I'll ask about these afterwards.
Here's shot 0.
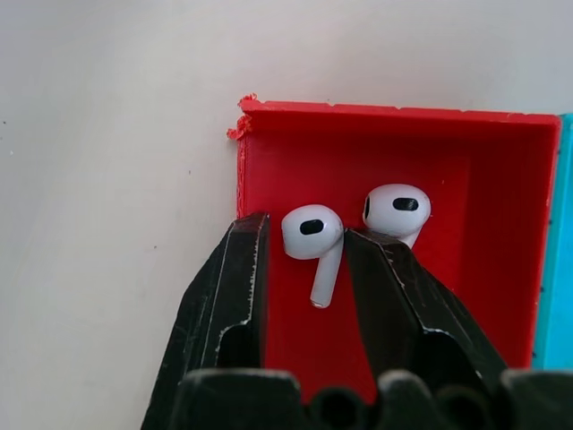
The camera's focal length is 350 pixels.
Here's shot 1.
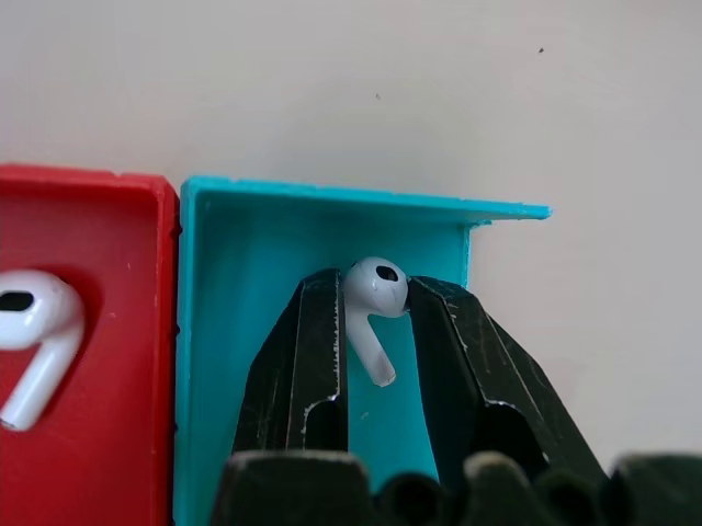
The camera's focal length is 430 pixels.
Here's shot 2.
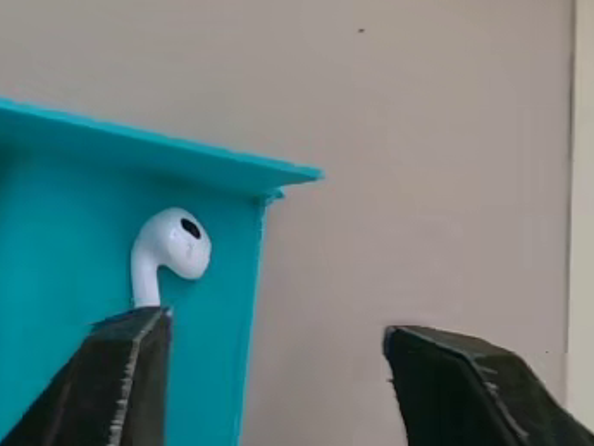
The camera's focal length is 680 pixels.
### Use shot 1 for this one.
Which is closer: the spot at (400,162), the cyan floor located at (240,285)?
the cyan floor located at (240,285)

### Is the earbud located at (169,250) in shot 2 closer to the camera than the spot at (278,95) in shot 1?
no

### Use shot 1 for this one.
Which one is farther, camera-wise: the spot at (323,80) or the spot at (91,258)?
the spot at (323,80)

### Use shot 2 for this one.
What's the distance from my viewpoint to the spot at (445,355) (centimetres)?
8 cm

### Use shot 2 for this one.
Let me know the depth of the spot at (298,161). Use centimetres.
18 cm

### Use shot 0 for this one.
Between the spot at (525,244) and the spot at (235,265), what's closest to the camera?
the spot at (235,265)

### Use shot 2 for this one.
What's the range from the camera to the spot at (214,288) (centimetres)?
16 cm

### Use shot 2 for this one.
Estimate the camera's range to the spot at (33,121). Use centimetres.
13 cm

